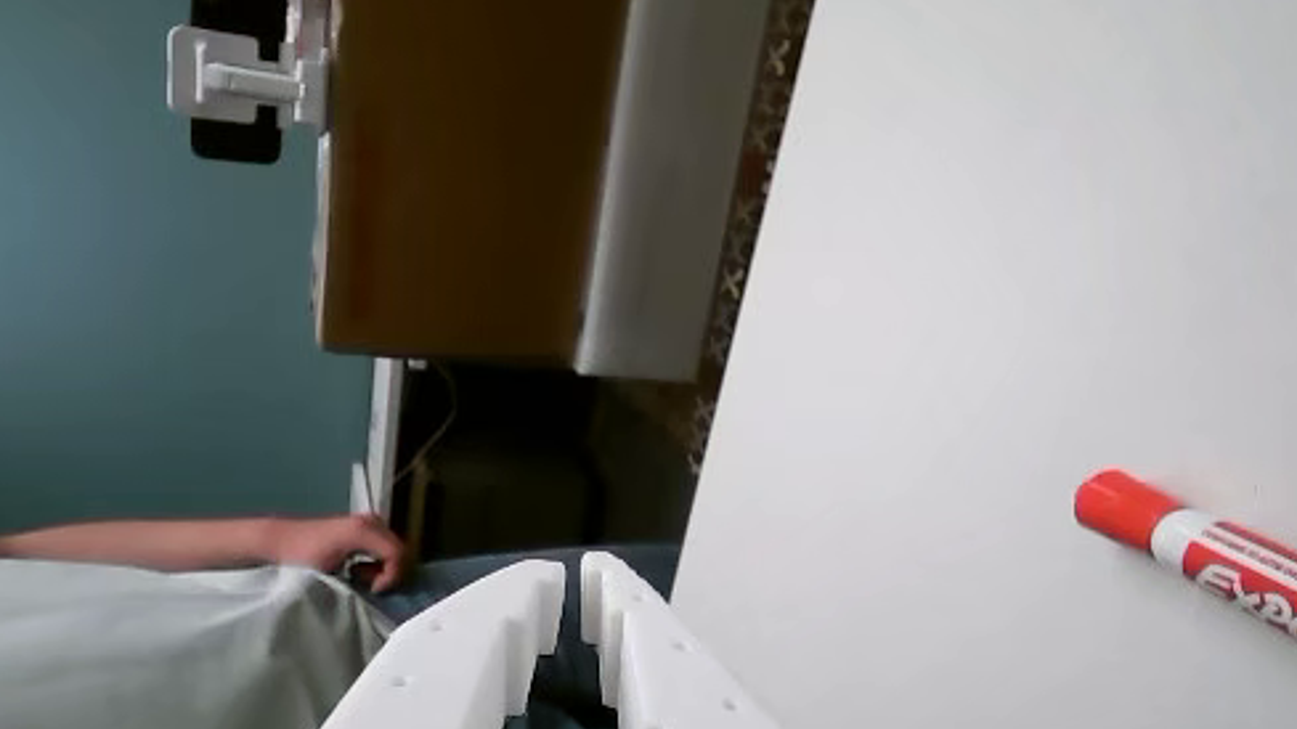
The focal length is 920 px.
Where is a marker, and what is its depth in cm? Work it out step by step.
Location: (1247, 581)
Edges: (1222, 595), (1254, 531)
Size in the image = √((1254 - 1222)² + (595 - 531)²) = 72 px
Real size ≈ 1.7 cm
Depth = focal length × real size / size in the image = 920 × 1.7 / 72 = 21.7 cm
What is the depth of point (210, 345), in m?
3.728
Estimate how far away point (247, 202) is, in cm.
350.1
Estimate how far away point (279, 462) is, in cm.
410.6
